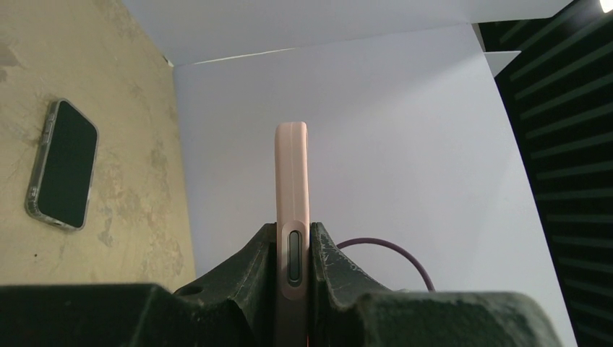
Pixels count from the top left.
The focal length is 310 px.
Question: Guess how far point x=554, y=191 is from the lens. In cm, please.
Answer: approximately 220.4 cm

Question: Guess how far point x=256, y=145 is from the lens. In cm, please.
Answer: approximately 84.9 cm

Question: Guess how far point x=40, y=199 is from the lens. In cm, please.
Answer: approximately 31.0 cm

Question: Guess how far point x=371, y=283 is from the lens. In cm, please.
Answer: approximately 7.3 cm

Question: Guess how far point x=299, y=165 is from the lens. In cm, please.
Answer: approximately 11.2 cm

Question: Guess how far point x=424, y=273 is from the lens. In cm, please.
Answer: approximately 79.8 cm

